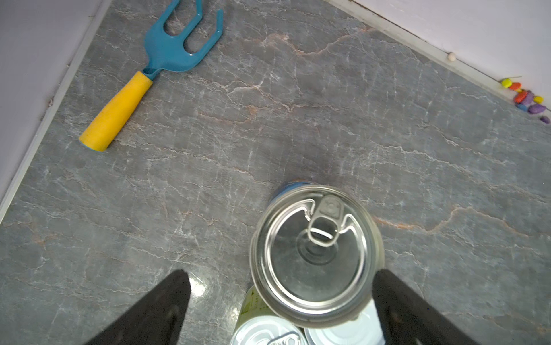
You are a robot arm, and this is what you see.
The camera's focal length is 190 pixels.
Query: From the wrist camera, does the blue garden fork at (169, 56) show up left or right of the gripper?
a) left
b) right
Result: a
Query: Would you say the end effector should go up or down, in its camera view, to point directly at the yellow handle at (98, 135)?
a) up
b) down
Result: a
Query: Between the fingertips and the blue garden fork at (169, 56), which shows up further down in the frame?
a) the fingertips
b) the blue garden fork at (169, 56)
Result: a
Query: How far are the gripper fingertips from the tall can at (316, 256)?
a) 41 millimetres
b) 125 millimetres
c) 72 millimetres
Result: a
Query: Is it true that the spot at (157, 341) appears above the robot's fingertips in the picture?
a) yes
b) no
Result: b
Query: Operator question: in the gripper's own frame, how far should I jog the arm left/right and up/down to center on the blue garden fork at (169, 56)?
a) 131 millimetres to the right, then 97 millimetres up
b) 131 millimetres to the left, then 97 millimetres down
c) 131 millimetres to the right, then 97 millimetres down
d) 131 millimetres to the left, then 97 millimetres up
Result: d
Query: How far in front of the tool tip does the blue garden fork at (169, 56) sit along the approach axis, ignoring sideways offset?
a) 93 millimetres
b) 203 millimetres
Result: b
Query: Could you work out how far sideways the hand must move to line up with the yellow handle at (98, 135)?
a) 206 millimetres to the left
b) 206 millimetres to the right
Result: a
